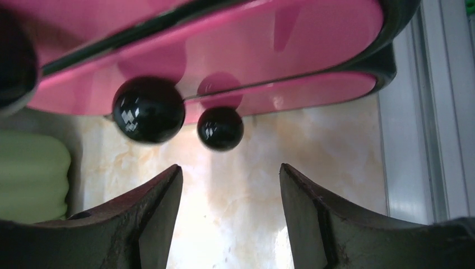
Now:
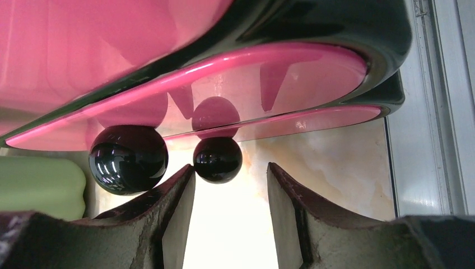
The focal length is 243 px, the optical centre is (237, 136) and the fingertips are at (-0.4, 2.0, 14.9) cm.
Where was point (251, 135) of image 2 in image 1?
[252, 108]
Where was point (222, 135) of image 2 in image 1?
[227, 103]
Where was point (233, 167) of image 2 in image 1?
[234, 137]
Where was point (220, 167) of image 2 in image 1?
[223, 135]
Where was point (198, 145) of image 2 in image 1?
[203, 114]
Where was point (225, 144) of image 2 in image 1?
[229, 113]
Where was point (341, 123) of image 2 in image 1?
[338, 98]
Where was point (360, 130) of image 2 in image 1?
[354, 109]
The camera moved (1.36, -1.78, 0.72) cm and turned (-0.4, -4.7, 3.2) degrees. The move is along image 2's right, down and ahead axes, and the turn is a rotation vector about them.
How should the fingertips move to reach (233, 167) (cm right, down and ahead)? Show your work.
Match in image 1: (234, 137)
Lens distortion: small
With the camera's turn undone = (234, 137) rotated by (0.4, 4.7, -3.2) degrees = (254, 135)
Parallax in y = 135 - 167 = -32 px
Pixels from centre = 135 - 136 = -1 px
Depth = (focal length * move down - pixels from centre * move ahead) / parallax = (243 * (-1.78) - (-1) * 0.72) / (-32) = (-432.54 - (-0.72)) / (-32) = -431.82 / (-32) = 13.5 cm
Right of the camera = (x - centre x) * depth / focal length = (233 - 237) * 13.5 / 243 = -0.2 cm
Down from the camera = (y - centre y) * depth / focal length = (167 - 136) * 13.5 / 243 = 1.7 cm
Offset = (right, down, depth) - fingertips = (-0.2, 1.7, 13.5) - (-0.4, 2.0, 14.9) = (0.2, -0.3, -1.4) cm
Between the fingers? maybe
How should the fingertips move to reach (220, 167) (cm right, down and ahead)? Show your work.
Match in image 1: (223, 135)
Lens distortion: small
With the camera's turn undone = (223, 135) rotated by (0.4, 4.7, -3.2) degrees = (243, 134)
Parallax in y = 134 - 167 = -33 px
Pixels from centre = 134 - 136 = -2 px
Depth = (focal length * move down - pixels from centre * move ahead) / parallax = (243 * (-1.78) - (-2) * 0.72) / (-33) = (-432.54 - (-1.44)) / (-33) = -431.1 / (-33) = 13.1 cm
Right of the camera = (x - centre x) * depth / focal length = (220 - 237) * 13.1 / 243 = -0.9 cm
Down from the camera = (y - centre y) * depth / focal length = (167 - 136) * 13.1 / 243 = 1.7 cm
Offset = (right, down, depth) - fingertips = (-0.9, 1.7, 13.1) - (-0.4, 2.0, 14.9) = (-0.5, -0.3, -1.8) cm
Between the fingers? maybe
